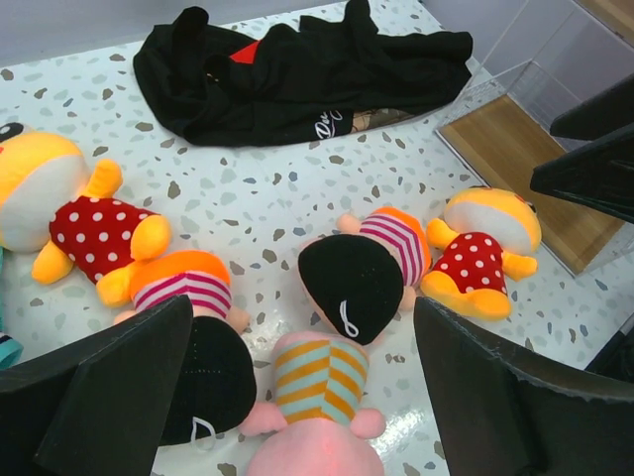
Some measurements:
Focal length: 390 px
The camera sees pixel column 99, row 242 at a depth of 35 centimeters.
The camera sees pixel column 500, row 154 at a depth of 61 centimeters.
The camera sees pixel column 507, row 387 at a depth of 8 centimeters.
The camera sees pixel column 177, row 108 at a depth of 47 centimeters.
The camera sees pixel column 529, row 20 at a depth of 66 centimeters.
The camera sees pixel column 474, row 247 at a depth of 44 centimeters.
